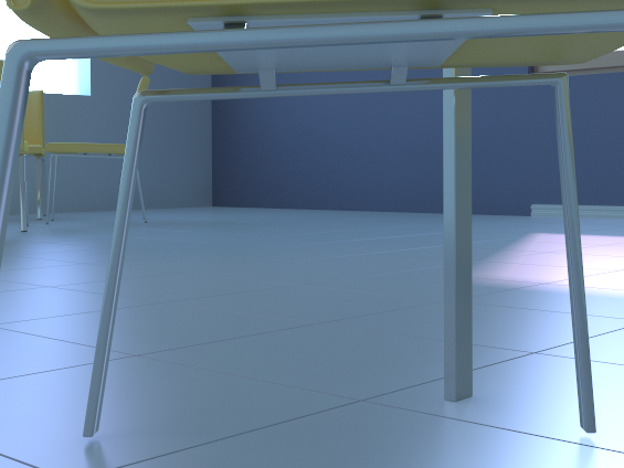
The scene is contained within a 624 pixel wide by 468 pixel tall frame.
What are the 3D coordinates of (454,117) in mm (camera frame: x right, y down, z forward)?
(148, -121, 1009)

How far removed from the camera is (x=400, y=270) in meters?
2.36

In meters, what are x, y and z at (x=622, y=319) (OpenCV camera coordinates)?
(0.50, 0.14, 1.58)

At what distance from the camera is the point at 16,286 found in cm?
210

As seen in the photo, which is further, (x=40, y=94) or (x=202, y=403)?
(x=40, y=94)

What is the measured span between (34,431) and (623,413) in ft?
1.87

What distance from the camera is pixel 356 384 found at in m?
1.12

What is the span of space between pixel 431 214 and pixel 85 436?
4.53m

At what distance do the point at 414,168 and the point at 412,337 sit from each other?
165 inches

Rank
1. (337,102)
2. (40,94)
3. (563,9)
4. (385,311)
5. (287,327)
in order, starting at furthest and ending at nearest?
(337,102)
(40,94)
(385,311)
(287,327)
(563,9)

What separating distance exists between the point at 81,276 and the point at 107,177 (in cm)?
393

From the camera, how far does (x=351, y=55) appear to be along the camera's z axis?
739 mm

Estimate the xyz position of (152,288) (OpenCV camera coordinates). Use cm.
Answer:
(-33, 11, 204)

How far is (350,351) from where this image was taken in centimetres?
132

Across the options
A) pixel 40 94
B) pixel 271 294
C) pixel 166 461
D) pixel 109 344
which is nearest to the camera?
pixel 166 461

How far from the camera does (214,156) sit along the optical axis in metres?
6.72

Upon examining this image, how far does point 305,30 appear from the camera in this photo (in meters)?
0.52

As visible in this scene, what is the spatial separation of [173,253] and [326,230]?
1181 mm

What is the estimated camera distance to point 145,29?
602mm

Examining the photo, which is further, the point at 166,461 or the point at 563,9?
the point at 166,461

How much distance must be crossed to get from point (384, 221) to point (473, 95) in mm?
1050

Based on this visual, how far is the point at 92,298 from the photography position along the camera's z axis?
1893mm
